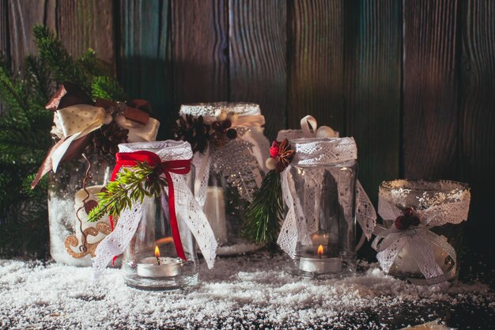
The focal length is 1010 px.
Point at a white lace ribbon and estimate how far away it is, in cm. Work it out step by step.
Location: (136, 210)
Edge pixels: (96, 280), (191, 152)
Apparent size = sqrt((191 - 96)**2 + (280 - 152)**2) = 159 px
Real size ~ 14.0 cm
Distance from the camera = focal length * real size / apparent size = 1010 * 14.0 / 159 = 88.9 cm
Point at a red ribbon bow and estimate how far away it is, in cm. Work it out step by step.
Location: (167, 172)
Edge pixels: (140, 150), (186, 259)
Apparent size = sqrt((186 - 140)**2 + (259 - 150)**2) = 118 px
Real size ~ 10.3 cm
Distance from the camera = focal length * real size / apparent size = 1010 * 10.3 / 118 = 88.2 cm
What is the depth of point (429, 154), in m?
1.083
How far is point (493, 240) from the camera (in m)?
1.070
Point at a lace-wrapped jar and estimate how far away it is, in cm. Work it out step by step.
Location: (228, 166)
Edge pixels: (224, 103), (231, 253)
Apparent size = sqrt((231 - 224)**2 + (253 - 103)**2) = 150 px
Real size ~ 14.9 cm
Distance from the camera = focal length * real size / apparent size = 1010 * 14.9 / 150 = 100.3 cm
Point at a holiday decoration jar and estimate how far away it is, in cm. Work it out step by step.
Location: (85, 166)
Edge pixels: (61, 261), (102, 100)
Apparent size = sqrt((102 - 61)**2 + (261 - 100)**2) = 166 px
Real size ~ 15.9 cm
Distance from the camera = focal length * real size / apparent size = 1010 * 15.9 / 166 = 96.7 cm
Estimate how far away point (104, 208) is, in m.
0.865
